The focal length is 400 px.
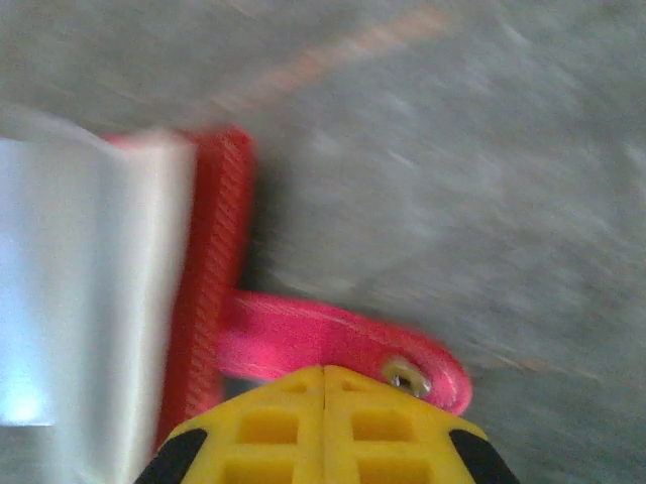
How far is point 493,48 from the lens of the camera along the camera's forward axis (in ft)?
0.30

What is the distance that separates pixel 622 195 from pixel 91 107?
0.18 metres

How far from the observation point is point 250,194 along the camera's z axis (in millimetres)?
117

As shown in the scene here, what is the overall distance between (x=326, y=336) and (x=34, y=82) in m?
0.18

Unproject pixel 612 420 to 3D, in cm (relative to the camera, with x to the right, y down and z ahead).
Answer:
(5.3, 3.4, 7.3)

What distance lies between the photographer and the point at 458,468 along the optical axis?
55 millimetres

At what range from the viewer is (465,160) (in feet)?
0.30

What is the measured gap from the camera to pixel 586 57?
0.08 metres

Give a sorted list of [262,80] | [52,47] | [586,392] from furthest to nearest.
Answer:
[52,47], [262,80], [586,392]

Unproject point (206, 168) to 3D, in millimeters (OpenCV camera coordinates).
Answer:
(-30, -17, 98)

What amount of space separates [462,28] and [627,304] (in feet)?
0.23

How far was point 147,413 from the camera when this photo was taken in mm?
98

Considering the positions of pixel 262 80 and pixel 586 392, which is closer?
pixel 586 392

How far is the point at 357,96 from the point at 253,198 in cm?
4.1

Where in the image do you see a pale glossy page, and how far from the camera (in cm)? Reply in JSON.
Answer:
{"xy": [82, 304], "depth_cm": 10.4}

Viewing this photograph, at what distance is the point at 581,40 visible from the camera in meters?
0.08

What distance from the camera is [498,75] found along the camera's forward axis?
0.09 m

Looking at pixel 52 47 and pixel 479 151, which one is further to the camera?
pixel 52 47
